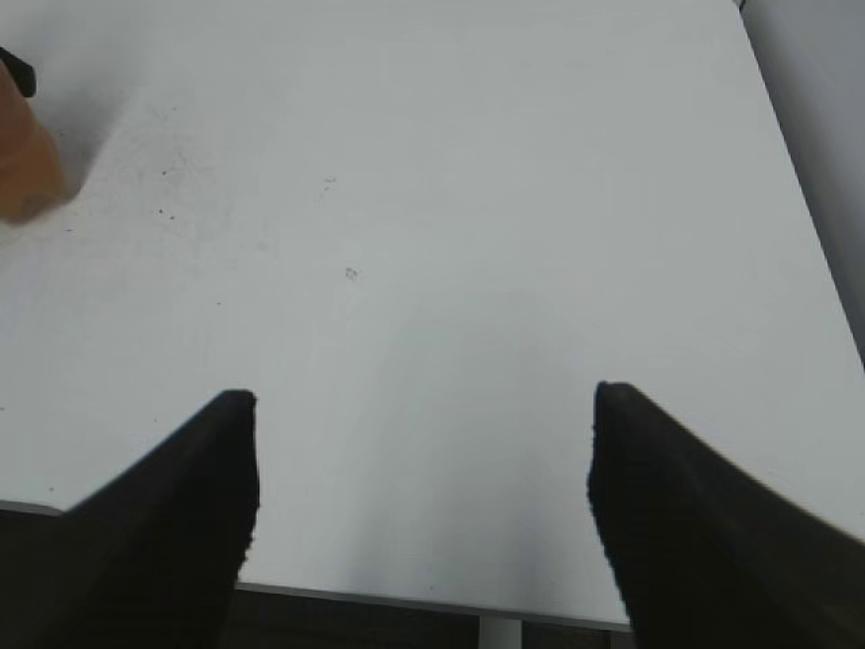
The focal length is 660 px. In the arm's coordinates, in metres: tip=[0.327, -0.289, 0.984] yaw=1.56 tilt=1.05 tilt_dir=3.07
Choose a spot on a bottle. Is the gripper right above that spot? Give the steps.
Bottle: at (25, 154)
Going straight down, the gripper lands at: (367, 638)
Gap right in the image ≈ -0.203 m
Gap up in the image ≈ 0.238 m
Image right, in the arm's axes = (cos(yaw), sin(yaw)) = (cos(1.56), sin(1.56)) = (0.011, 1.000)
Image up, in the arm's axes = (-sin(yaw), cos(yaw)) = (-1.000, 0.011)
Move = gap right × image right + gap up × image up = -0.203 × (0.011, 1.000) + 0.238 × (-1.000, 0.011) = (-0.240, -0.200) m
Target = tip + move = (0.327, -0.289) + (-0.240, -0.200) = (0.087, -0.489) m
Distance to move = √((-0.240)² + (-0.200)²) = 0.312 m
Lined up (within 0.02 m)? 0.312 ≥ 0.02, so no
